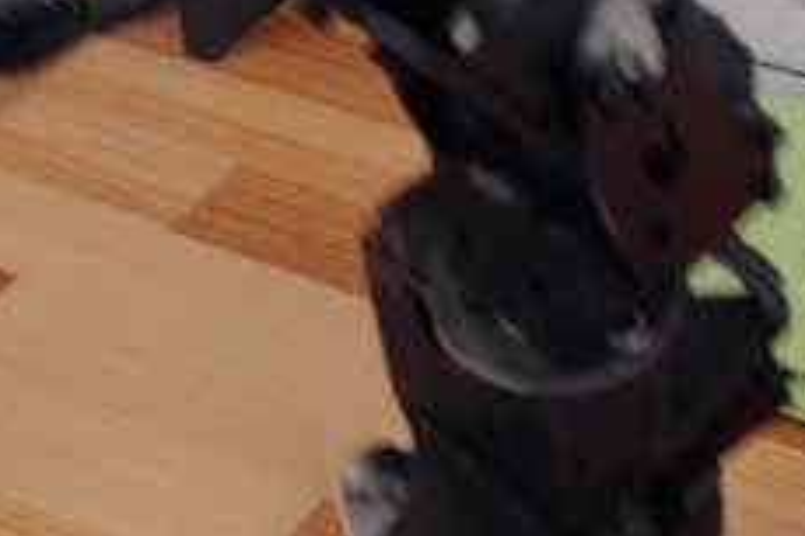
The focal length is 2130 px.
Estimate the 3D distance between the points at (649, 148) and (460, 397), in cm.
8.2
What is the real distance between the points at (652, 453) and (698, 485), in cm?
1.9
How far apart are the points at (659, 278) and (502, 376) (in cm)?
3.1
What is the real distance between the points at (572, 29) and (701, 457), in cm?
13.7
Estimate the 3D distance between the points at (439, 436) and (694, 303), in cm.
5.5
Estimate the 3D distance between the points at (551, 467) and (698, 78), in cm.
8.2
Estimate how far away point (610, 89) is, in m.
0.279
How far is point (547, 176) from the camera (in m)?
0.309
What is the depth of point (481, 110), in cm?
31.8
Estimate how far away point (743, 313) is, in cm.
39.3
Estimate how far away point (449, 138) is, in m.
0.314
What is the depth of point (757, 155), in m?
0.326
